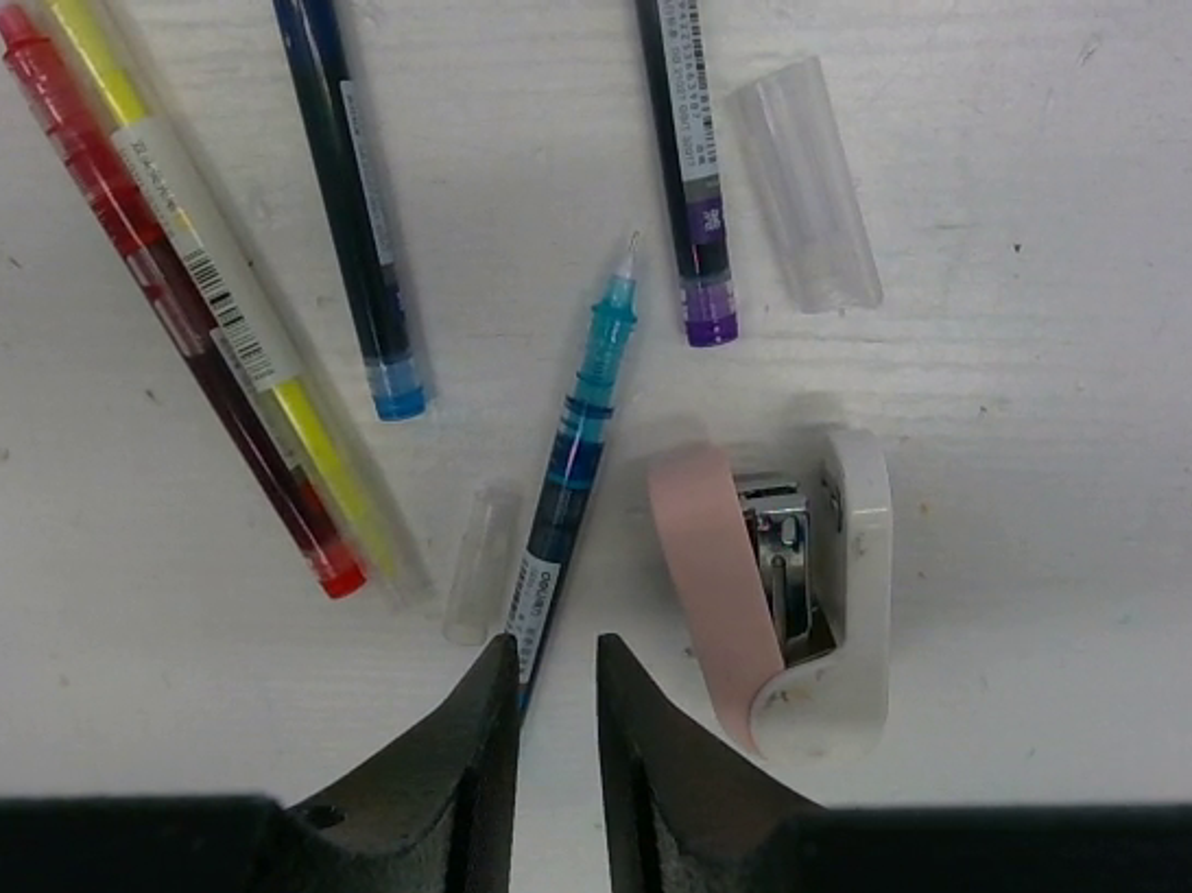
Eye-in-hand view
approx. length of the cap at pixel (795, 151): 4.0 cm
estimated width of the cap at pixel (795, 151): 1.5 cm
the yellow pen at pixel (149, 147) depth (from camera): 14.7 cm
